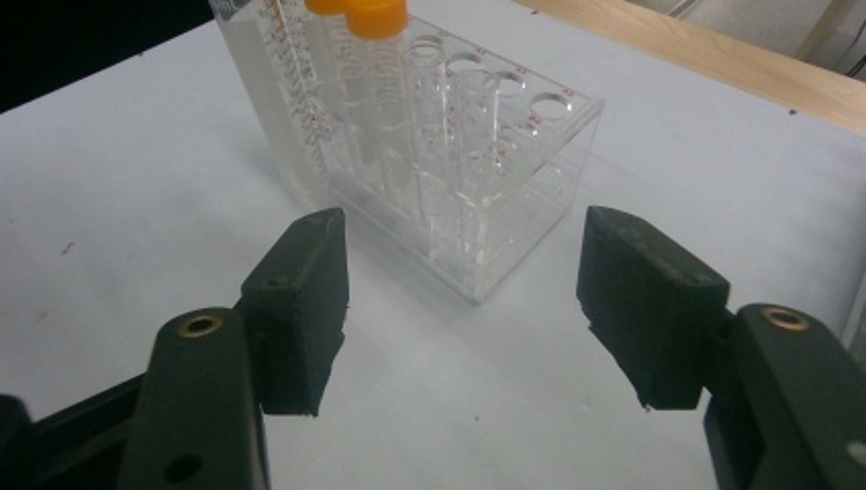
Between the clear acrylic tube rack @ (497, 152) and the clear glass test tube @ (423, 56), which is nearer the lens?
The clear acrylic tube rack, I think.
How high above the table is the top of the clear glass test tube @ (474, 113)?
Its top is 7.0 cm up.
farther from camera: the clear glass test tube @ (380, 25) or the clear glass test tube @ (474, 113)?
Probably the clear glass test tube @ (474, 113).
